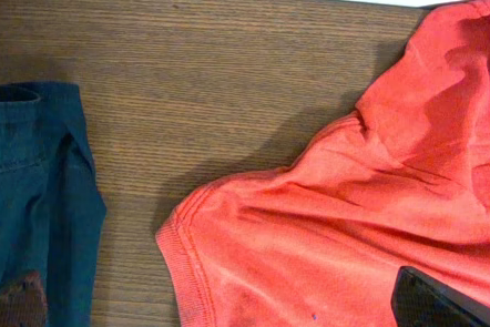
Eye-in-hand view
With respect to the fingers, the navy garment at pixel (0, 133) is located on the left.
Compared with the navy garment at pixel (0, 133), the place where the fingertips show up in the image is lower.
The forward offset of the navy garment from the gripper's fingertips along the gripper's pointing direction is 103 mm.
